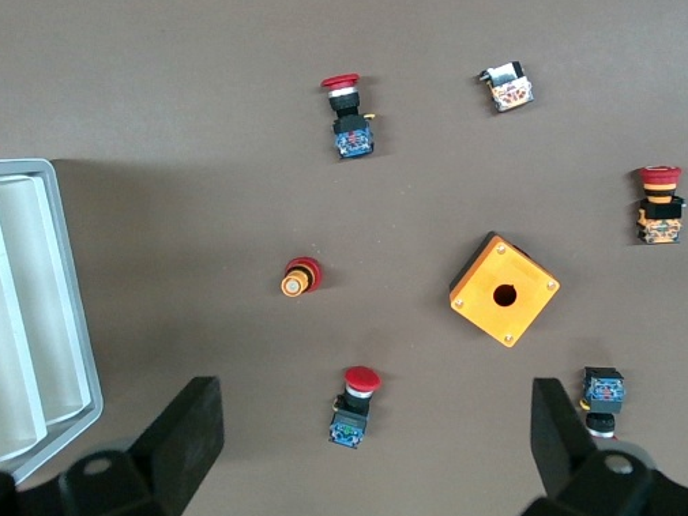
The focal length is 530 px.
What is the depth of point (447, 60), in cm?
52.1
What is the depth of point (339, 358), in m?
0.568
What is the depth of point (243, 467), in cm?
59.0
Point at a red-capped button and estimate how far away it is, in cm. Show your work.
Pixel: (360, 379)
Endpoints: (345, 379), (380, 379)
Size in pixels = 380 - 345 = 35 px
Actual size: about 3.7 cm
Depth = focal length * actual size / size in pixels = 530 * 3.7 / 35 = 56.0 cm
